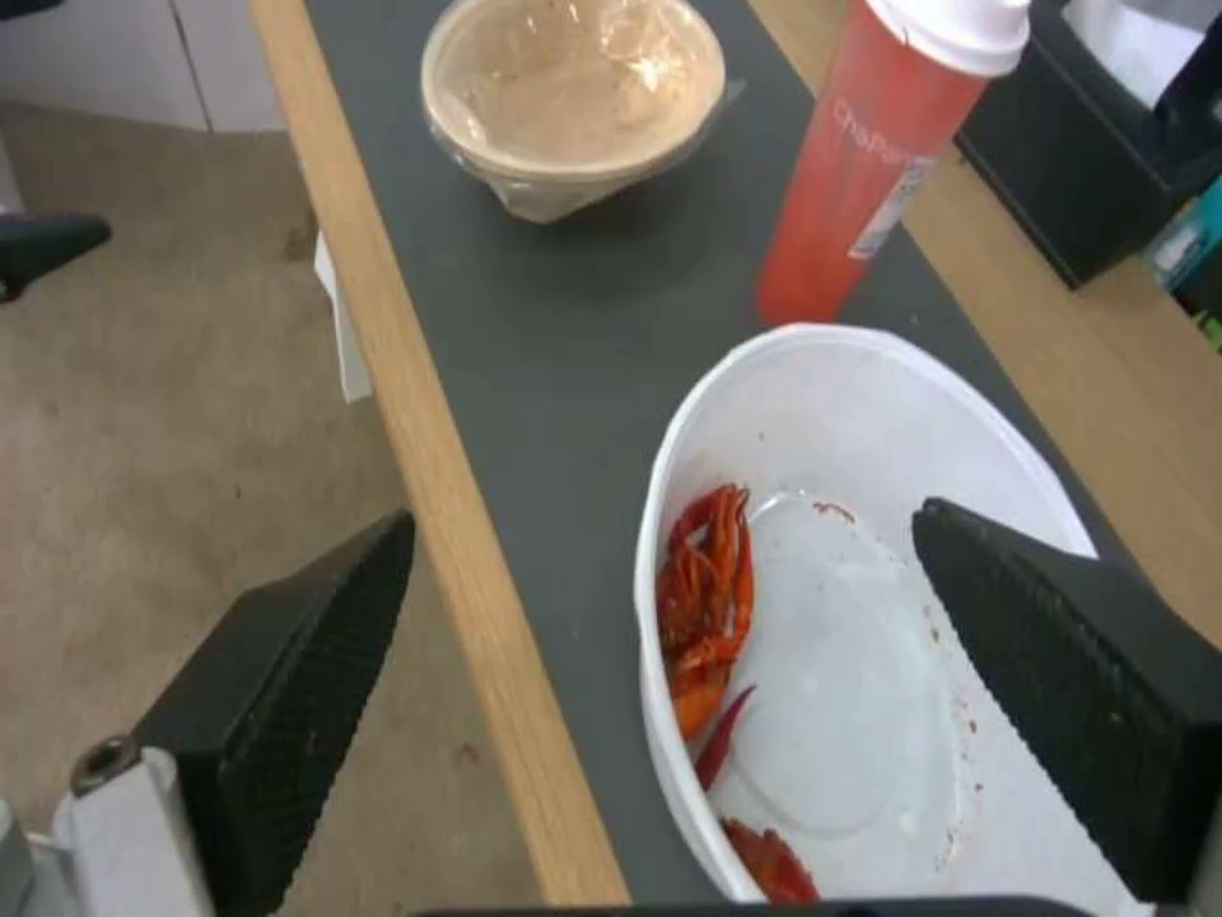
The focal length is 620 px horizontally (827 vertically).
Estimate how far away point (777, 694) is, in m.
0.334
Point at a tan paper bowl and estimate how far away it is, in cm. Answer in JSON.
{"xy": [573, 97], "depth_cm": 45.0}
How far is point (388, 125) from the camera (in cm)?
43.3
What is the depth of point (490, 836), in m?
1.018
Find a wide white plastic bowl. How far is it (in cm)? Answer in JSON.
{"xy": [866, 636], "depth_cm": 36.0}
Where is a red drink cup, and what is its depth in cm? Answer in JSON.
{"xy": [880, 166], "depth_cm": 33.0}
